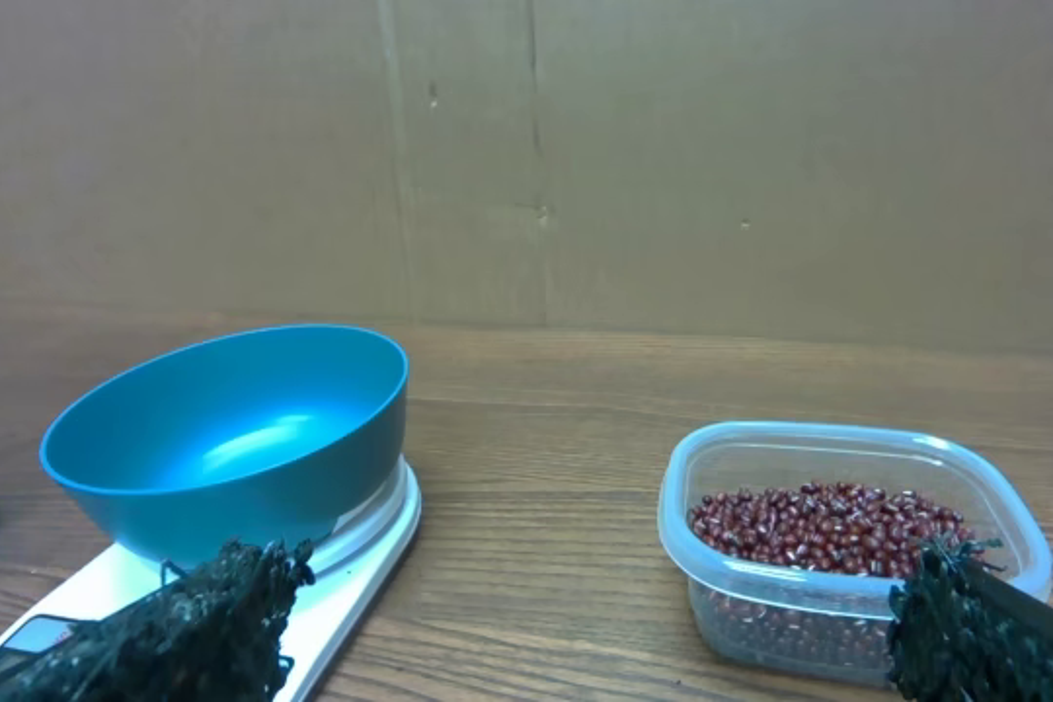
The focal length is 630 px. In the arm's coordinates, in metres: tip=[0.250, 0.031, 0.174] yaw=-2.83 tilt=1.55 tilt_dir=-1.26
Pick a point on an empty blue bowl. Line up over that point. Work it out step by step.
Empty blue bowl: pixel (231, 439)
Spot straight below the gripper: below the picture
Error right in the picture ≈ -0.231 m
Error up in the picture ≈ 0.251 m
Picture right, in the arm's axes = (cos(yaw), sin(yaw)) = (cos(-2.83), sin(-2.83)) = (-0.952, -0.307)
Picture up, in the arm's axes = (-sin(yaw), cos(yaw)) = (0.307, -0.952)
Move = error right × picture right + error up × picture up = -0.231 × (-0.952, -0.307) + 0.251 × (0.307, -0.952) = (0.297, -0.168) m
New position = tip + move = (0.250, 0.031) + (0.297, -0.168) = (0.547, -0.137) m
Distance to move = √(0.297² + (-0.168)²) = 0.341 m
Lined up before the move (within 0.02 m)? 0.341 ≥ 0.02, so no
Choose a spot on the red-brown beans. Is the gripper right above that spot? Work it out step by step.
Red-brown beans: pixel (823, 525)
Spot straight below the gripper: below the picture
Error right in the picture ≈ 0.105 m
Error up in the picture ≈ 0.169 m
Picture right, in the arm's axes = (cos(yaw), sin(yaw)) = (cos(-2.83), sin(-2.83)) = (-0.952, -0.307)
Picture up, in the arm's axes = (-sin(yaw), cos(yaw)) = (0.307, -0.952)
Move = error right × picture right + error up × picture up = 0.105 × (-0.952, -0.307) + 0.169 × (0.307, -0.952) = (-0.048, -0.193) m
New position = tip + move = (0.250, 0.031) + (-0.048, -0.193) = (0.202, -0.162) m
Distance to move = √((-0.048)² + (-0.193)²) = 0.199 m
Lined up (within 0.02 m)? 0.199 ≥ 0.02, so no
